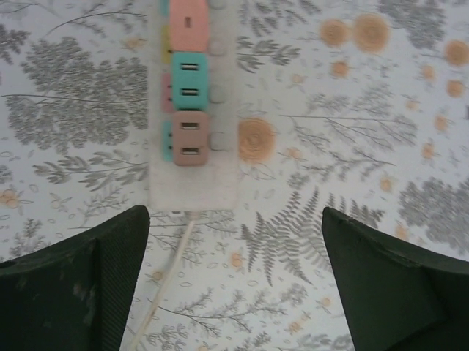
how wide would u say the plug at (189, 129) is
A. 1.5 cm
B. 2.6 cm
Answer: B
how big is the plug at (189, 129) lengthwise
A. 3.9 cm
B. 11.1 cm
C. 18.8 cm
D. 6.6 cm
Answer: A
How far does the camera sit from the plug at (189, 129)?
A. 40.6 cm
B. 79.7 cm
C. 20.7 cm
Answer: C
